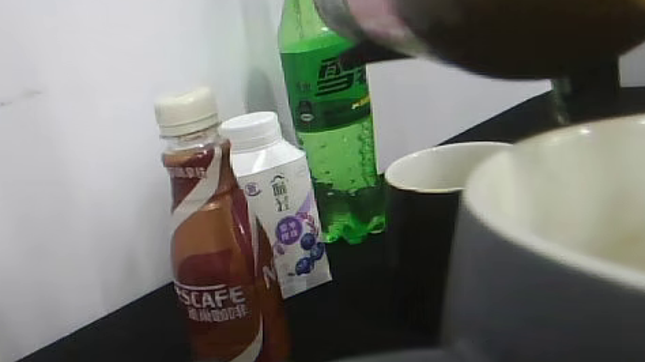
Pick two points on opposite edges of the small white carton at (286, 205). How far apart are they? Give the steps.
True size ≈ 12.4 cm
Endpoints: (250, 113), (317, 285)
Size in the image = √((317 - 250)² + (285 - 113)²) = 185 px
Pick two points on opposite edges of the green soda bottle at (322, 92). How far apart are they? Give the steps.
True size ≈ 5.7 cm
Endpoints: (288, 99), (368, 83)
Size in the image = √((368 - 288)² + (99 - 83)²) = 82 px
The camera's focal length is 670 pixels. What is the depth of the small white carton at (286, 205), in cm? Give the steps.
Distance from the camera = focal length · true size / size in the image = 670 · 12.4 / 185 = 44.9 cm
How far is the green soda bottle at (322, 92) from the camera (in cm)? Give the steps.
Distance from the camera = focal length · true size / size in the image = 670 · 5.7 / 82 = 46.6 cm
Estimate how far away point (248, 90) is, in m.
0.535
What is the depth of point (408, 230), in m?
0.365
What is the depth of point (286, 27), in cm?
47.9
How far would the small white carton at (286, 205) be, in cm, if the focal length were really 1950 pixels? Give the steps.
Distance from the camera = focal length · true size / size in the image = 1950 · 12.4 / 185 = 130.7 cm
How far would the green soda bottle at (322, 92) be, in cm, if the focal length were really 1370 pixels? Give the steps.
Distance from the camera = focal length · true size / size in the image = 1370 · 5.7 / 82 = 95.2 cm
